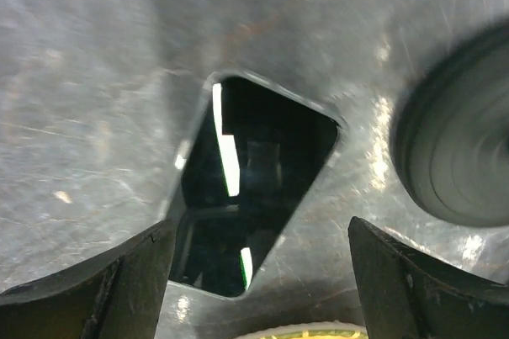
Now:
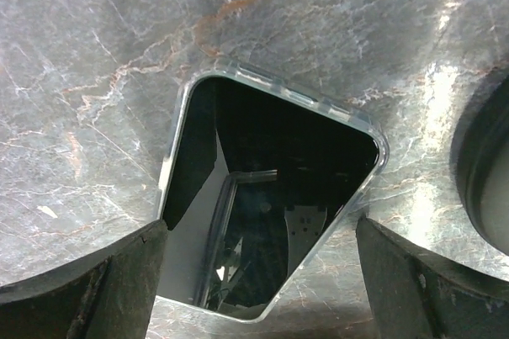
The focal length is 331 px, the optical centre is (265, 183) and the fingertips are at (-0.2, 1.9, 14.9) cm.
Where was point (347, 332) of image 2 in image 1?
[316, 311]
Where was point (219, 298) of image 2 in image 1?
[209, 274]
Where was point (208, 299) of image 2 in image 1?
[200, 276]
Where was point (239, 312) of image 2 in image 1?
[226, 290]
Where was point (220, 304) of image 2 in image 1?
[208, 280]
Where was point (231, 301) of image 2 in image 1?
[218, 277]
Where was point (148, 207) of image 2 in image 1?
[158, 189]
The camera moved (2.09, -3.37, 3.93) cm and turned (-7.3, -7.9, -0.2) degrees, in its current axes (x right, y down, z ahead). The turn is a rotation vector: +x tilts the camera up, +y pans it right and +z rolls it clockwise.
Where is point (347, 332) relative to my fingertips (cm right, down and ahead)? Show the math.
Match in image 1: (316, 311)
Lens distortion: small
Corrected for the turn = (316, 311) rotated by (7.3, 7.9, 0.2) degrees = (361, 268)
Shift in y = 268 - 332 = -64 px
Pixels from centre = 268 - 183 = 85 px
Depth = (focal length × move down - pixels from centre × move ahead) / shift = (331 × (-3.37) - 85 × 3.93) / (-64) = (-1115.47 - 334.05) / (-64) = -1449.52 / (-64) = 22.6 cm
Right of the camera = (x - centre x) × depth / focal length = (347 - 265) × 22.6 / 331 = 5.6 cm
Down from the camera = (y - centre y) × depth / focal length = (332 - 183) × 22.6 / 331 = 10.2 cm
From the fingertips = (right, down, depth) - fingertips = (5.6, 10.2, 22.6) - (-0.2, 1.9, 14.9) = (5.8, 8.3, 7.7) cm
Between the fingers? no
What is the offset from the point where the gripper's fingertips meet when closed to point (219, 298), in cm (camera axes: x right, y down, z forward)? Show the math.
Match in image 1: (209, 274)
Lens distortion: small
Corrected for the turn = (209, 274) rotated by (7.3, 7.9, 0.2) degrees = (256, 229)
Shift in y = 229 - 298 = -69 px
Pixels from centre = 229 - 183 = 46 px
Depth = (focal length × move down - pixels from centre × move ahead) / shift = (331 × (-3.37) - 46 × 3.93) / (-69) = (-1115.47 - 180.78) / (-69) = -1296.25 / (-69) = 18.8 cm
Right of the camera = (x - centre x) × depth / focal length = (219 - 265) × 18.8 / 331 = -2.6 cm
Down from the camera = (y - centre y) × depth / focal length = (298 - 183) × 18.8 / 331 = 6.5 cm
From the fingertips = (right, down, depth) - fingertips = (-2.6, 6.5, 18.8) - (-0.2, 1.9, 14.9) = (-2.4, 4.6, 3.9) cm
Between the fingers? no
